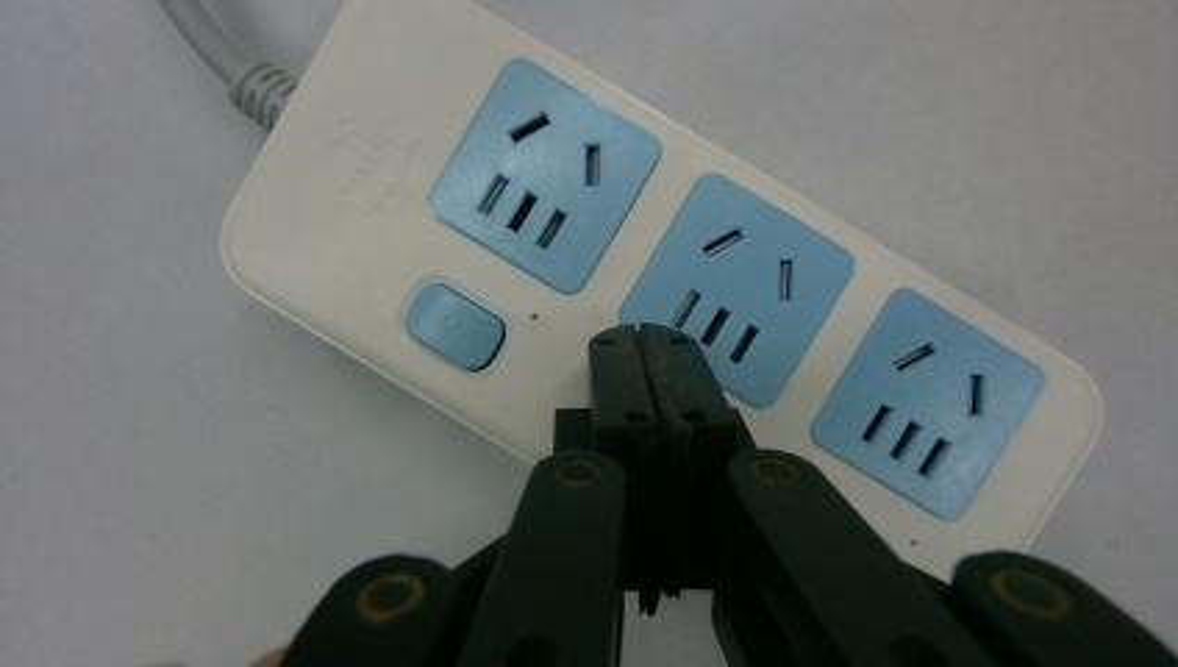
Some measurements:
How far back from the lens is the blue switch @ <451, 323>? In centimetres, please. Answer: 11.7
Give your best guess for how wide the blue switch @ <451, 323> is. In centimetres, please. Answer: 1.2
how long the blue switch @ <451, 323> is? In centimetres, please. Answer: 1.8
